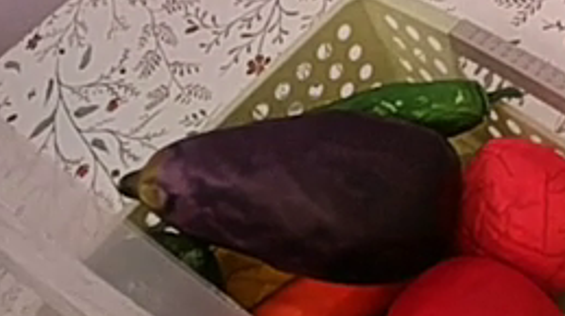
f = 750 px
Teleop here, how wide is the dark purple eggplant so I can set the jaws, in cm?
6.2
What length does the dark purple eggplant have, in cm?
13.2
What's the straight distance from the basket near (382,35) over to the dark purple eggplant near (334,197), in cm?
12.9
